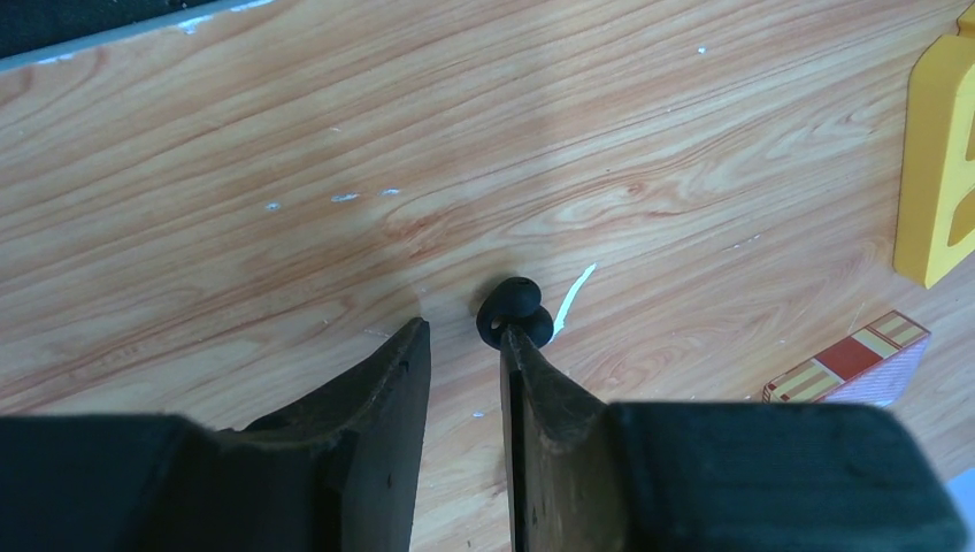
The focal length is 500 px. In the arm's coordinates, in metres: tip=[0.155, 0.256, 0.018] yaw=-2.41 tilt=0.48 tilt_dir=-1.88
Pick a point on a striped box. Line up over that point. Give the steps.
Striped box: pixel (861, 373)
Where the gripper would land: (454, 319)
Gap right in the image ≈ 0.216 m
Gap up in the image ≈ -0.097 m
Image right, in the arm's axes = (cos(yaw), sin(yaw)) = (cos(-2.41), sin(-2.41)) = (-0.744, -0.668)
Image up, in the arm's axes = (-sin(yaw), cos(yaw)) = (0.668, -0.744)
Move = gap right × image right + gap up × image up = 0.216 × (-0.744, -0.668) + (-0.097) × (0.668, -0.744) = (-0.225, -0.072) m
New position = tip + move = (0.155, 0.256) + (-0.225, -0.072) = (-0.070, 0.184) m
Distance to move = √((-0.225)² + (-0.072)²) = 0.236 m
Lined up to begin with (within 0.02 m)? 0.236 ≥ 0.02, so no
